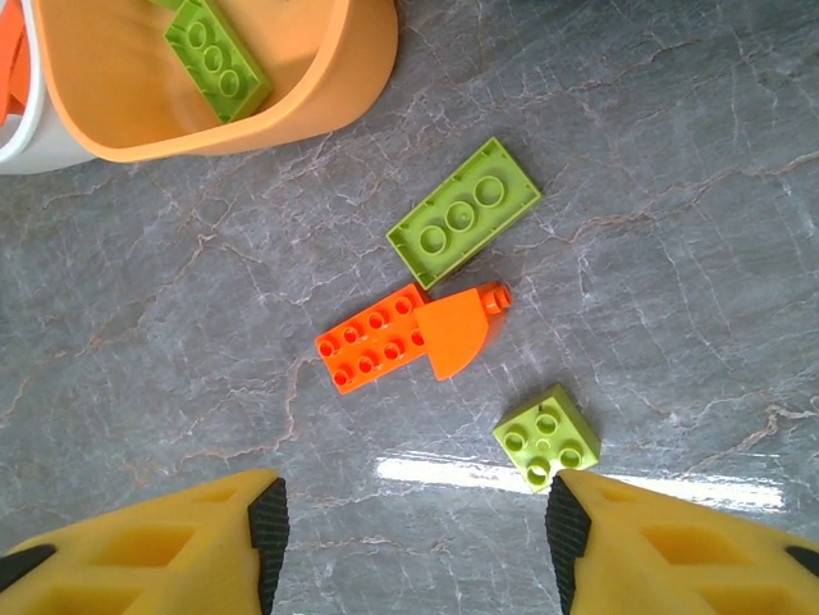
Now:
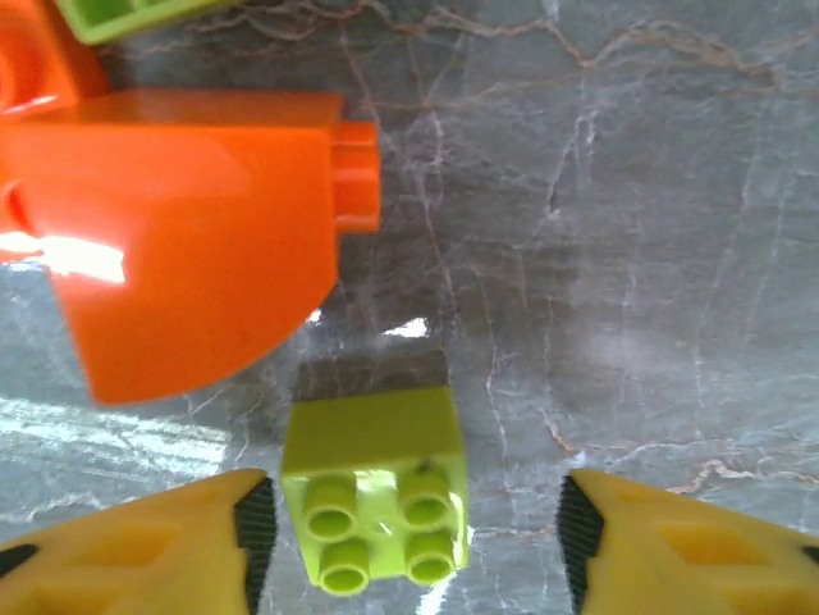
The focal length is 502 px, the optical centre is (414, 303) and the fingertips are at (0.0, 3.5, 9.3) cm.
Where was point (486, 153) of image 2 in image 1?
[550, 282]
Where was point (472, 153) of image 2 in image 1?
[545, 283]
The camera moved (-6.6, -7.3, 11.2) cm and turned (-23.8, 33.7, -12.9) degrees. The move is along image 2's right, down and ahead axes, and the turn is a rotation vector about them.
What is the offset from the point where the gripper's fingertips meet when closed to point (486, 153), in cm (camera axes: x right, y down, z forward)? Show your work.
In image 1: (550, 282)
Lens distortion: small
Without the rotation = (550, 282) rotated by (23.8, -33.7, 12.9) degrees = (270, 49)
Shift in x = 270 - 486 = -216 px
Pixels from centre = 270 - 414 = -144 px
Depth = (focal length * move right - pixels from centre * move ahead) / shift = (502 * (-6.6) - (-144) * 11.2) / (-216) = (-3313.2 - (-1612.8)) / (-216) = -1700.4 / (-216) = 7.9 cm
Right of the camera = (x - centre x) * depth / focal length = (486 - 414) * 7.9 / 502 = 1.1 cm
Down from the camera = (y - centre y) * depth / focal length = (153 - 303) * 7.9 / 502 = -2.4 cm
Offset = (right, down, depth) - fingertips = (1.1, -2.4, 7.9) - (0.0, 3.5, 9.3) = (1.1, -5.9, -1.4) cm
Between the fingers? no
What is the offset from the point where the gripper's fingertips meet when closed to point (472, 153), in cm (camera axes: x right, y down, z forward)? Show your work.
In image 1: (545, 283)
Lens distortion: small
Without the rotation = (545, 283) rotated by (23.8, -33.7, 12.9) degrees = (265, 48)
Shift in x = 265 - 472 = -207 px
Pixels from centre = 265 - 414 = -149 px
Depth = (focal length * move right - pixels from centre * move ahead) / shift = (502 * (-6.6) - (-149) * 11.2) / (-207) = (-3313.2 - (-1668.8)) / (-207) = -1644.4 / (-207) = 7.9 cm
Right of the camera = (x - centre x) * depth / focal length = (472 - 414) * 7.9 / 502 = 0.9 cm
Down from the camera = (y - centre y) * depth / focal length = (153 - 303) * 7.9 / 502 = -2.4 cm
Offset = (right, down, depth) - fingertips = (0.9, -2.4, 7.9) - (0.0, 3.5, 9.3) = (0.9, -5.9, -1.4) cm
Between the fingers? no
